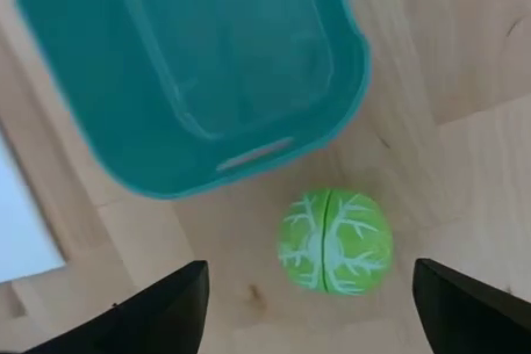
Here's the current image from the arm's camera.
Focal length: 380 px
Whether the round light-green produce is to the gripper's right. Yes or no? Answer: yes
If I'm the end effector, what's the offset to the teal tub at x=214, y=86 from my fingertips (centimeters)? Answer: left 3.9 cm; up 4.9 cm; forward 9.2 cm
How much farther forward along the approach axis is the round light-green produce than the fingertips (centimeters)? Answer: 4.1 cm
